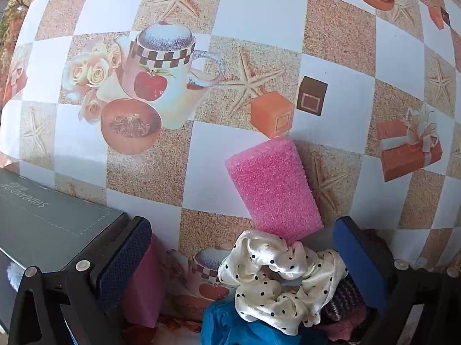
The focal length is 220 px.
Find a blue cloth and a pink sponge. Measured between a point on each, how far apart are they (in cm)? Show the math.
Blue cloth: at (247, 340), depth ≈ 13.7 cm
Pink sponge: at (275, 188), depth ≈ 13.3 cm
Gap in the image plane ≈ 13.9 cm
Depth gap = 13.7 - 13.3 = 0.4 cm
Straight-line distance = sqrt(gap in the image plane^2 + depth gap^2) = sqrt(13.9^2 + 0.4^2) = 13.9 cm
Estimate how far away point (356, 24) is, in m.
0.14
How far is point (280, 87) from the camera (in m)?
0.14
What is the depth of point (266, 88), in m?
0.14
